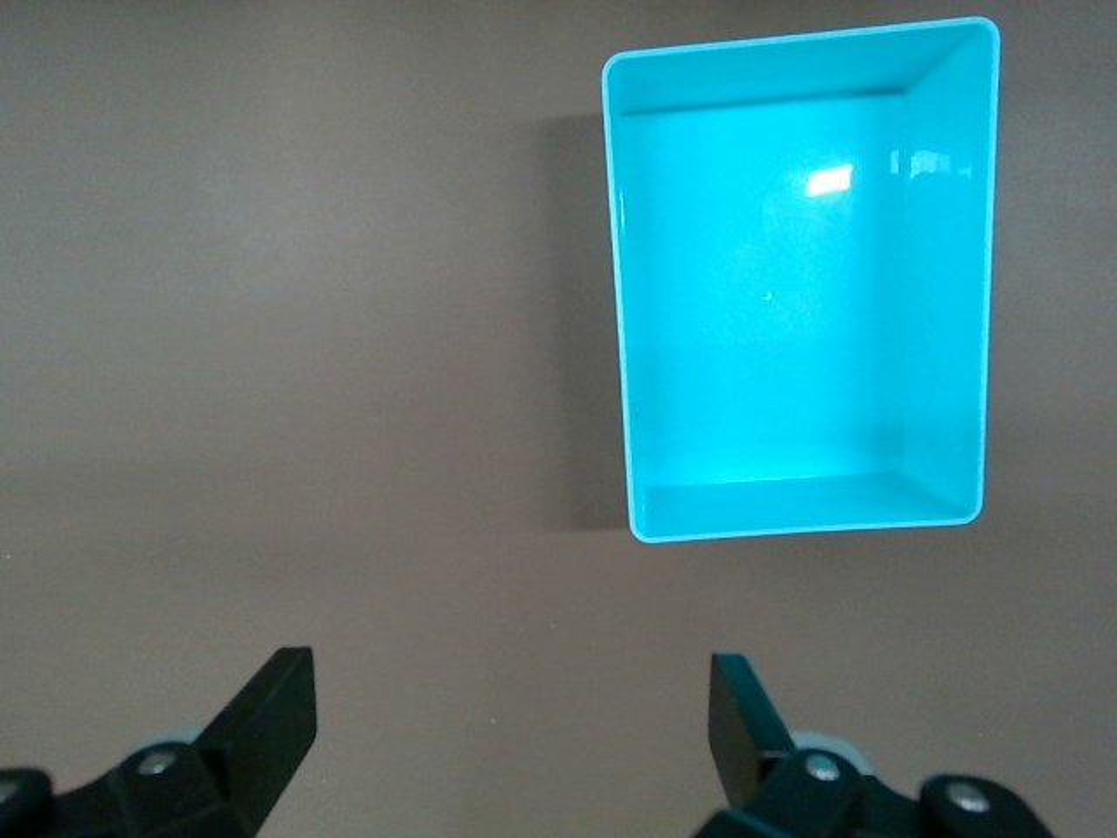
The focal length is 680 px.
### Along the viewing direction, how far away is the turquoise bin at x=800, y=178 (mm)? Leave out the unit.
517

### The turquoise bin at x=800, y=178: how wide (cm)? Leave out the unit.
25.6

